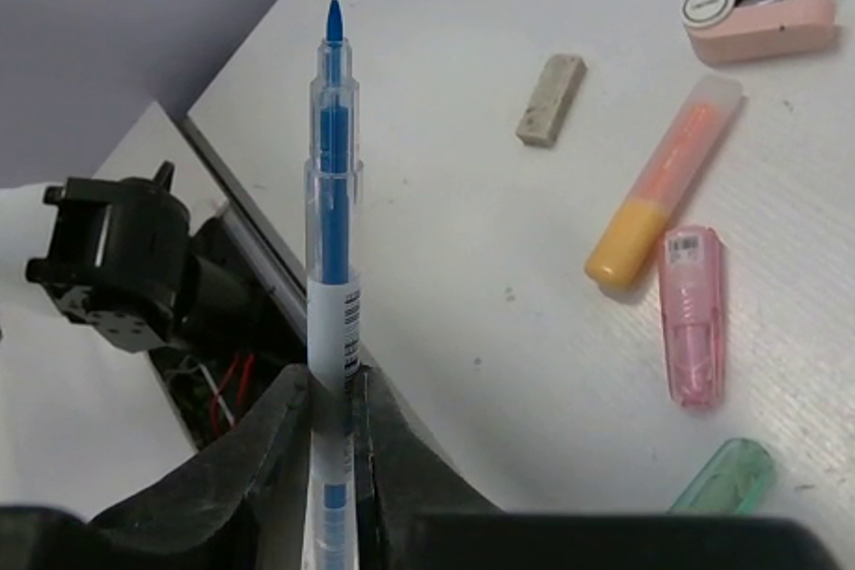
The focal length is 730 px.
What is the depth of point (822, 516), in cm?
27.7
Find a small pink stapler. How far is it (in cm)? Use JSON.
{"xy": [764, 10], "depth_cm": 34.1}
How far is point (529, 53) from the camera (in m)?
0.449
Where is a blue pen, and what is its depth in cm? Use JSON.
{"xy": [334, 166], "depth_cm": 12.1}
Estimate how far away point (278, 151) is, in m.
0.566
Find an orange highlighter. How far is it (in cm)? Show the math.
Location: (636, 228)
Edge pixels: (602, 285), (727, 78)
Size in pixels = √((727 − 602)² + (285 − 78)²) = 242 px
Real size ≈ 12.2 cm
Depth = focal length × real size ÷ size in pixels = 730 × 12.2 ÷ 242 = 36.8 cm
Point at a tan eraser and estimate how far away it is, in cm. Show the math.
Location: (561, 75)
Edge pixels: (531, 146), (571, 54)
Size in pixels = √((571 − 531)² + (146 − 54)²) = 100 px
Real size ≈ 5.9 cm
Depth = focal length × real size ÷ size in pixels = 730 × 5.9 ÷ 100 = 43.1 cm
